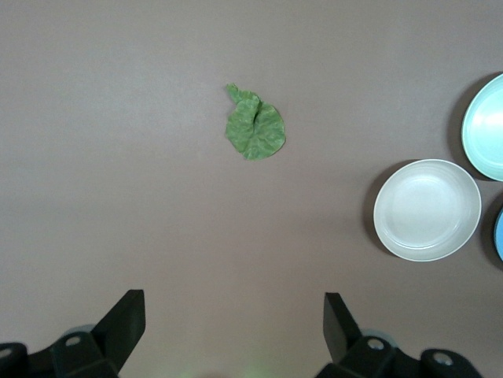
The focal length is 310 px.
If the gripper moves 180 mm in the direction it points, is it still short of the leaf near (255, 126), or not? Yes or no?
=> yes
How far left or right should I steer the arm to line up with the leaf near (255, 126)? Measure in millimetres.
=> 13 mm to the right
How much up-down offset separates the leaf near (255, 126) from the TCP's approach line in the tool frame? Measure in millimetres.
=> 149 mm up
